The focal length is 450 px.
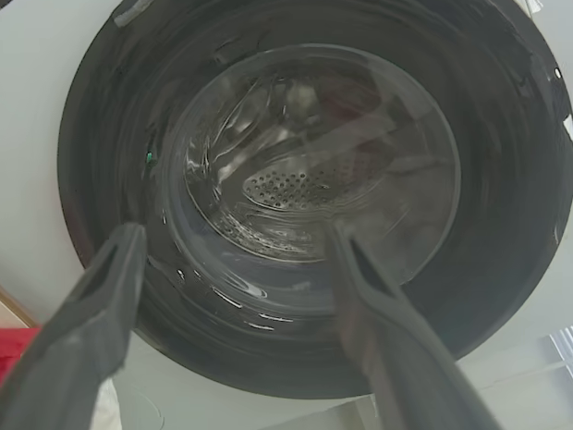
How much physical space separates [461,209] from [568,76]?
155mm

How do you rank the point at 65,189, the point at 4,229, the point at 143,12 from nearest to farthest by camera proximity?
the point at 143,12 → the point at 65,189 → the point at 4,229

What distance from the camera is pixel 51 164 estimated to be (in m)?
0.470

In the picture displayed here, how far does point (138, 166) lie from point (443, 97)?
30.0 centimetres

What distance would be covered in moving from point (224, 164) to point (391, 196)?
0.633ft

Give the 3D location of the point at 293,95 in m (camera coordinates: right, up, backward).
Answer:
(0.006, 0.125, -0.474)

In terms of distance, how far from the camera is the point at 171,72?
0.406 meters

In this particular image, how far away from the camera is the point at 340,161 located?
1.680ft

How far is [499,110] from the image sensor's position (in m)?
0.408

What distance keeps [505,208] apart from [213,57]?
31.2cm

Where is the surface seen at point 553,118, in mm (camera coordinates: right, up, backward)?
(229, 83, -401)

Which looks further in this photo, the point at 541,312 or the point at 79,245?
the point at 541,312

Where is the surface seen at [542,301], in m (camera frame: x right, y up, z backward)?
(0.292, -0.100, -0.538)

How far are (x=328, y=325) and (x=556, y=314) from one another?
266 millimetres

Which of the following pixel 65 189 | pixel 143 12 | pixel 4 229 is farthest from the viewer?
pixel 4 229

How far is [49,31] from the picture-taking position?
0.409m

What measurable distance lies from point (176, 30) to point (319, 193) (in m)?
0.247

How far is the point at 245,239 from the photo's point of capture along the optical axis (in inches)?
22.51

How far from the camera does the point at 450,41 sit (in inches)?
15.18

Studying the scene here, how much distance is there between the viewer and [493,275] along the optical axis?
18.72 inches

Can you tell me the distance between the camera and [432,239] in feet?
1.619

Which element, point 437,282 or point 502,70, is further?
point 437,282
